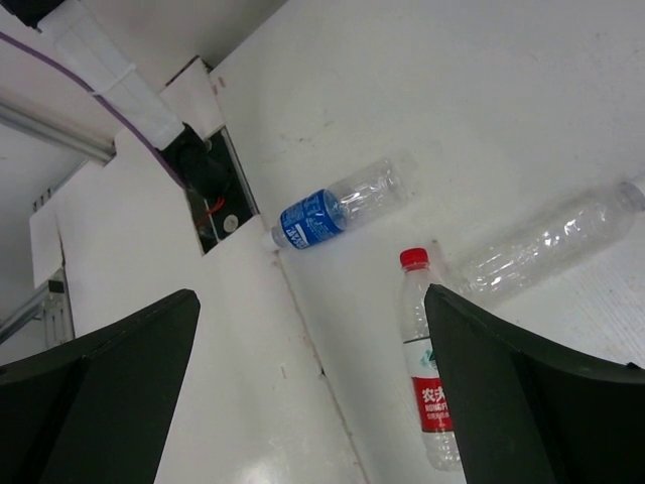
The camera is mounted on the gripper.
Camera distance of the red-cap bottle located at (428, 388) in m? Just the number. 0.395
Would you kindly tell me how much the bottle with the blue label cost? Sorry, the photo can't show its price
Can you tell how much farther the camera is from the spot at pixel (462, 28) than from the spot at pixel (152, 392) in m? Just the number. 0.423
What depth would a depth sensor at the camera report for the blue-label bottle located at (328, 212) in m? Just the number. 0.507
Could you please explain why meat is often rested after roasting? Resting lets the juices settle, so less is lost when the meat is sliced.
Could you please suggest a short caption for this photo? Plastic bottles lying on a white surface
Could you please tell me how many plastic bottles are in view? Three bottles
